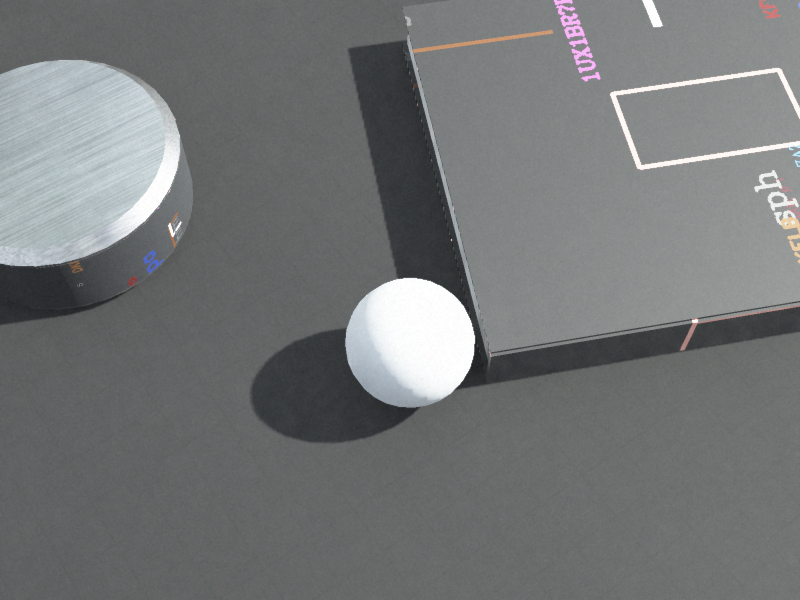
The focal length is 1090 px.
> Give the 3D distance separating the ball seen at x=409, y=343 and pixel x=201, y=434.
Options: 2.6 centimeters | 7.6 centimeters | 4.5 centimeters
7.6 centimeters
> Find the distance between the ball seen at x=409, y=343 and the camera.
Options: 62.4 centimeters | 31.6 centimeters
31.6 centimeters
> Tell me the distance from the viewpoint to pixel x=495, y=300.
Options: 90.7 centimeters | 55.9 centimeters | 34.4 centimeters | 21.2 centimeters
34.4 centimeters
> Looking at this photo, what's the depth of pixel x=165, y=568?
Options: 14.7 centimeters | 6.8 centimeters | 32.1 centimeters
32.1 centimeters
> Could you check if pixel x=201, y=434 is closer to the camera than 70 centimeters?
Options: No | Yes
Yes
